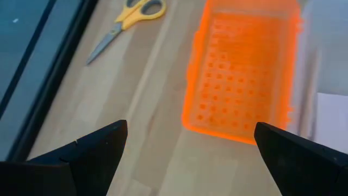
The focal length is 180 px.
> Tell the distance of the fingers tips to the lid at (245, 76).
(A) 402 millimeters (B) 194 millimeters
B
